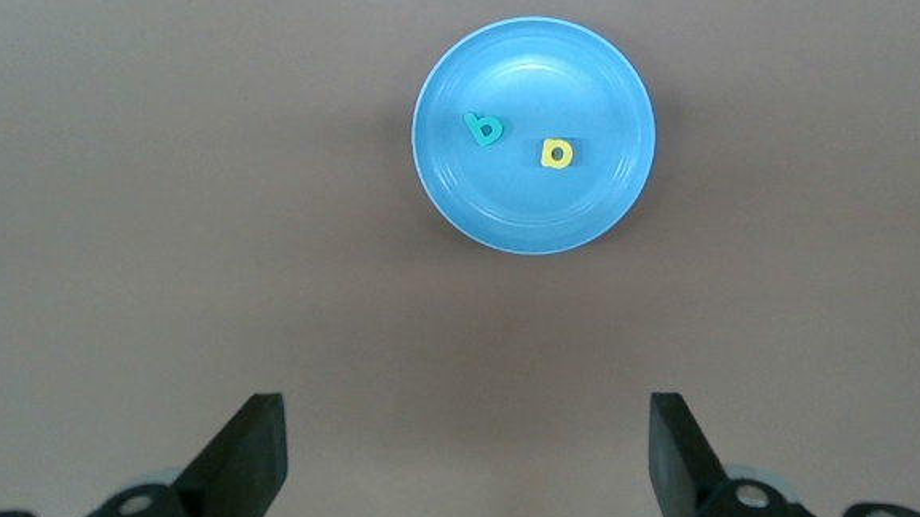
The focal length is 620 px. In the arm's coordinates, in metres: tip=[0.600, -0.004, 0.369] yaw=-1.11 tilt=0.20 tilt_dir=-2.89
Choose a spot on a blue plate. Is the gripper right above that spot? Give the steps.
Blue plate: pixel (536, 216)
Spot straight below the gripper: (513, 121)
Offset right in the picture ≈ 0.018 m
Offset up in the picture ≈ -0.083 m
Picture right, in the arm's axes = (cos(yaw), sin(yaw)) = (cos(-1.11), sin(-1.11)) = (0.445, -0.896)
Picture up, in the arm's axes = (-sin(yaw), cos(yaw)) = (0.896, 0.445)
Move = offset right × picture right + offset up × picture up = 0.018 × (0.445, -0.896) + (-0.083) × (0.896, 0.445) = (-0.066, -0.053) m
Goal = tip + move = (0.600, -0.004) + (-0.066, -0.053) = (0.534, -0.057) m
Distance to move = √((-0.066)² + (-0.053)²) = 0.085 m
Lined up (within 0.02 m)? 0.085 ≥ 0.02, so no
